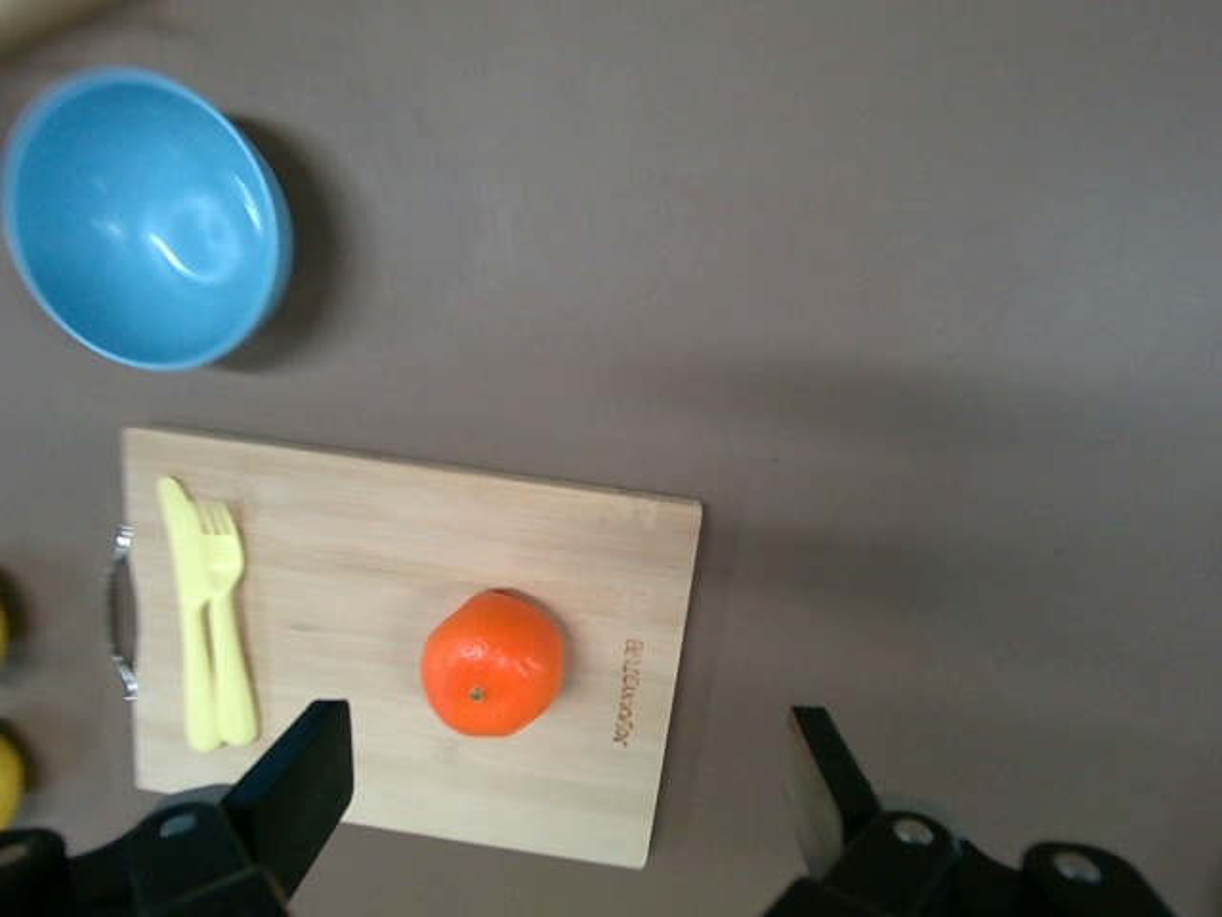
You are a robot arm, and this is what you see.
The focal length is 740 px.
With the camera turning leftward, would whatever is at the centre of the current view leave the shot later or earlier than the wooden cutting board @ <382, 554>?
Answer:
earlier
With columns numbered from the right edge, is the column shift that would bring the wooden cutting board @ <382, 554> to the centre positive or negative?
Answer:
negative
